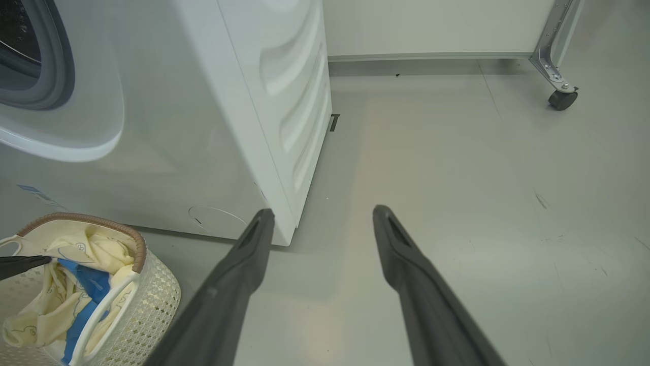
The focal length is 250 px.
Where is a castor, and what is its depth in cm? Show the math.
Location: (561, 96)
Endpoints: (548, 100), (574, 100)
Size in pixels = 574 - 548 = 26 px
True size ≈ 6.3 cm
Distance = focal length × true size / size in pixels = 250 × 6.3 / 26 = 60.6 cm
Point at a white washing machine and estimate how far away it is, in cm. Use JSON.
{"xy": [202, 126], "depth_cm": 24.9}
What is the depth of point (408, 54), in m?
0.767
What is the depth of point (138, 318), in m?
0.327
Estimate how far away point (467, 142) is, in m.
0.615
